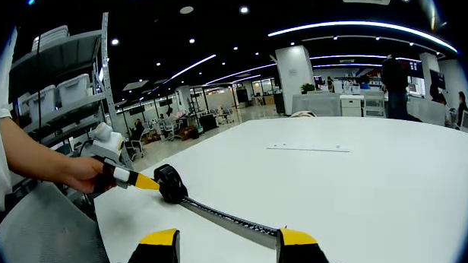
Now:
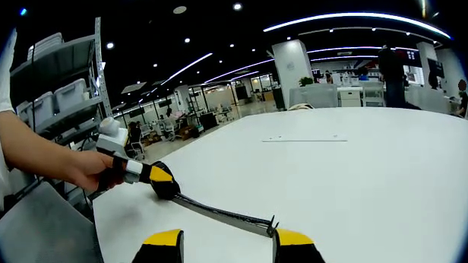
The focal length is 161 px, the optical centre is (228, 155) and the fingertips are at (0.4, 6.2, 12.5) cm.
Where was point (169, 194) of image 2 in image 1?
[176, 198]
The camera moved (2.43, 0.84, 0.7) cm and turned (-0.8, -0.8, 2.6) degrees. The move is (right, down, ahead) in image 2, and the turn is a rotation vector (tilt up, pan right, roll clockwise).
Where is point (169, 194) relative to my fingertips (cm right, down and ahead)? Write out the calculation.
Same point in image 1: (176, 198)
Lens distortion: too large to triangulate
Depth by eye ~ 34.3 cm
Right of the camera ~ -13.7 cm
Down from the camera ~ 9.1 cm
From the fingertips = (right, down, depth) - fingertips = (-13.7, 9.1, 34.3) - (0.4, 6.2, 12.5) = (-14.1, 2.9, 21.8) cm
Would the fingertips close on that exact spot? no
